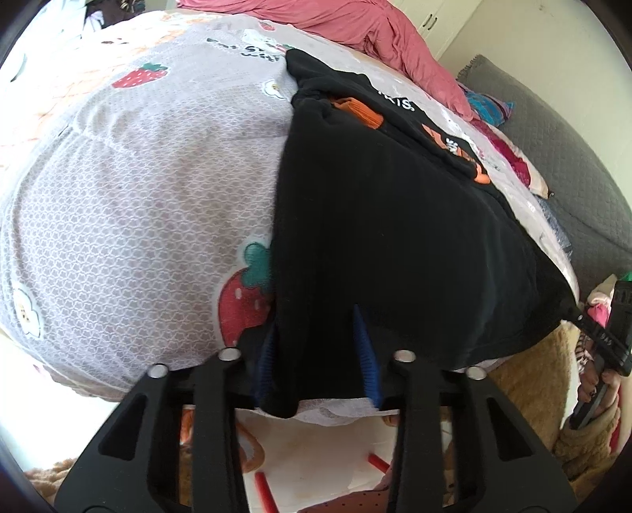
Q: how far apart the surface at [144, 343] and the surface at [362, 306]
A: about 10.2 cm
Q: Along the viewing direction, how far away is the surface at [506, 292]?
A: about 19.0 cm
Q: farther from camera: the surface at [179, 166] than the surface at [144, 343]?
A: yes
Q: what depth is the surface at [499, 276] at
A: about 19.0 cm
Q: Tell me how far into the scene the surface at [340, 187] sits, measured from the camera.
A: about 12.1 cm
